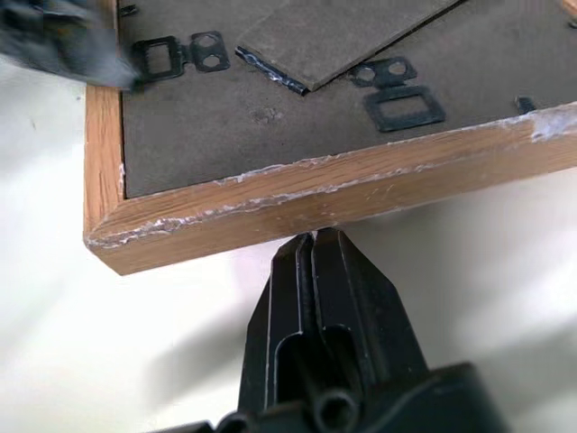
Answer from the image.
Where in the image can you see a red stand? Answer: Not found.
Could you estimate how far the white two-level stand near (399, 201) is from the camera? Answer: Not found.
the depth at the fold-out stand near (343, 35)? Answer: 4.5 inches.
